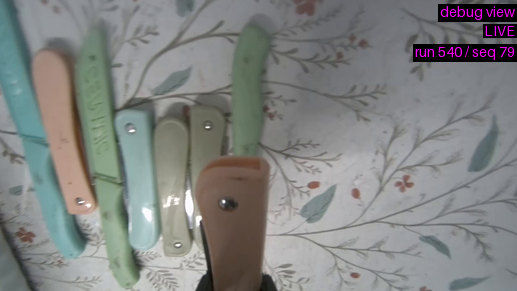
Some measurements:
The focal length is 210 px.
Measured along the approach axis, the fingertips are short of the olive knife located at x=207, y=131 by six centimetres.
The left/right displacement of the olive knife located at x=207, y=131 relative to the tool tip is two centimetres to the left.
